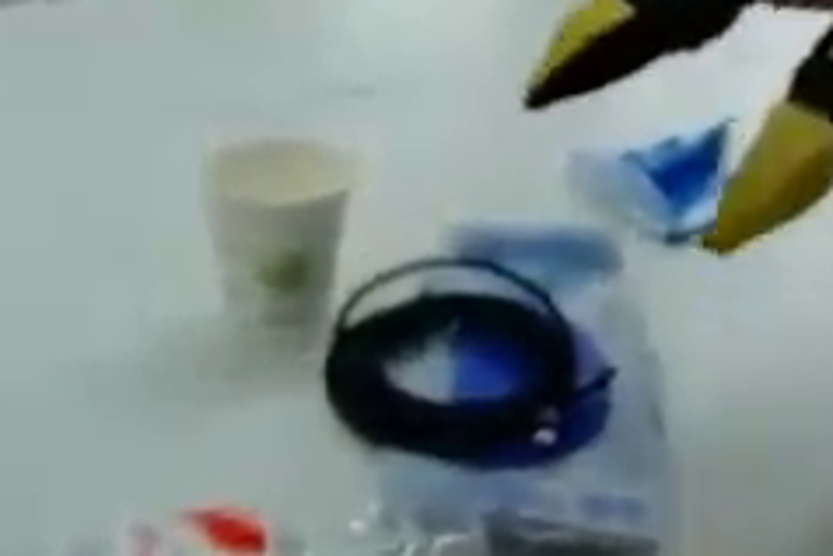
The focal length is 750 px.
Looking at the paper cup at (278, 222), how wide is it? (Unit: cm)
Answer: Around 6.0 cm
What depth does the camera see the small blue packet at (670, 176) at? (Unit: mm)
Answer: Around 499 mm
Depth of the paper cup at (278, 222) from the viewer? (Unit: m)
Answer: Around 0.320 m
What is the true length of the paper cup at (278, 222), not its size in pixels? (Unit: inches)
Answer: Around 3.5 in
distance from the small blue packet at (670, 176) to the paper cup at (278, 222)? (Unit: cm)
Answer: Around 31.9 cm
